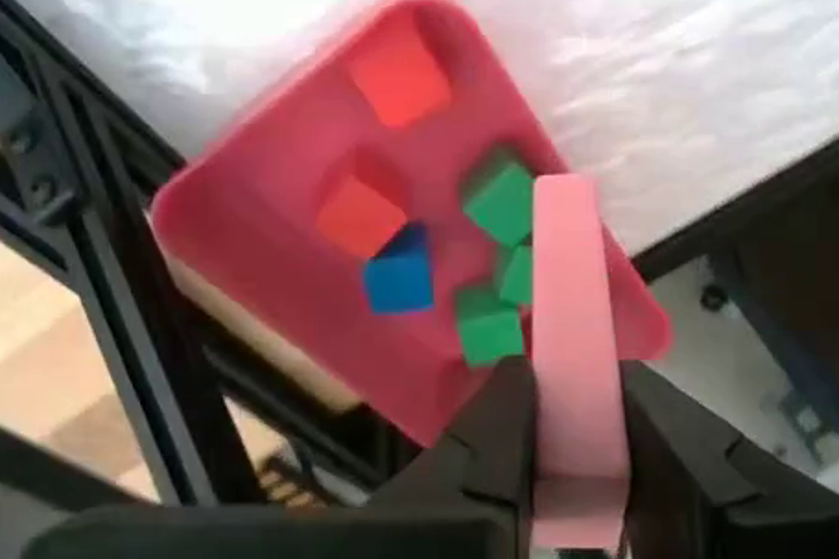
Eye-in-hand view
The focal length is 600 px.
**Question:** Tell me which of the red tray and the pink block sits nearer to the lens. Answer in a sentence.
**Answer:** The nearer to the camera, of the red tray and the pink block, is the pink block.

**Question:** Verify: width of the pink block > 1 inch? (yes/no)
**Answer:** no

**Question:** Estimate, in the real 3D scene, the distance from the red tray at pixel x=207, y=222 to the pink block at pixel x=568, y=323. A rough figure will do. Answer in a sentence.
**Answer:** The real-world distance between the red tray and the pink block is approximately 8 inches.

